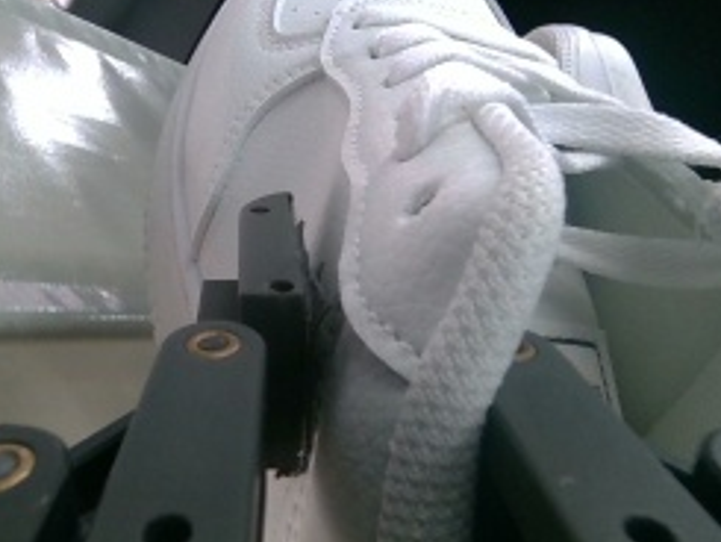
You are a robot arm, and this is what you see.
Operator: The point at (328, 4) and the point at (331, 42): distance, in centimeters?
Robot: 3.1
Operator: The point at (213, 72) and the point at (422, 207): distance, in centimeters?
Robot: 9.5
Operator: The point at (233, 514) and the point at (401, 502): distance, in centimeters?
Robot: 2.5
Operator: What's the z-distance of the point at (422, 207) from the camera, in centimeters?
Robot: 8.5
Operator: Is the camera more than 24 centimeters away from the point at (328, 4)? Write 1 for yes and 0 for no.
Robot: 0
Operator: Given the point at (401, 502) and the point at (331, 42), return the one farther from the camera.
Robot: point at (331, 42)
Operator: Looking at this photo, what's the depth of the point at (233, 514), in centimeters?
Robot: 5.2
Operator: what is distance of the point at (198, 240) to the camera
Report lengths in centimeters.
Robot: 14.2
